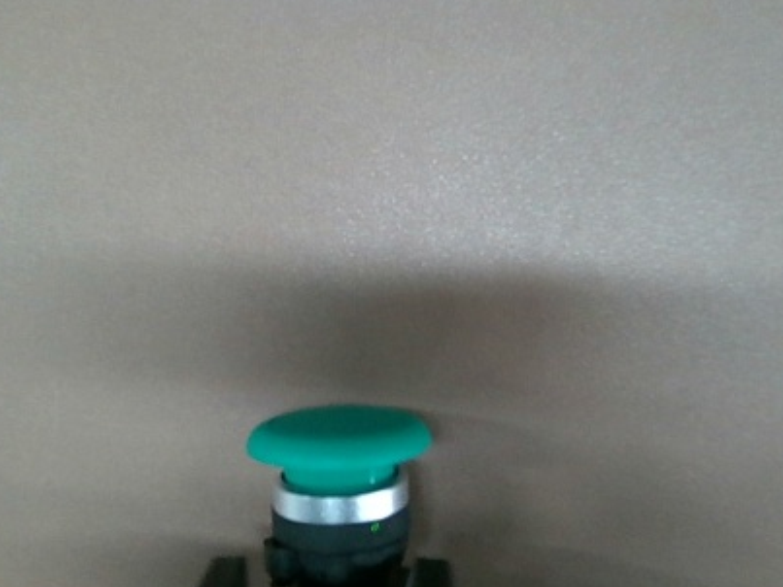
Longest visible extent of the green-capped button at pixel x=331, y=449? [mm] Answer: 36 mm.
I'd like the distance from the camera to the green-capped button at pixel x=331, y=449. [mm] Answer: 147 mm.
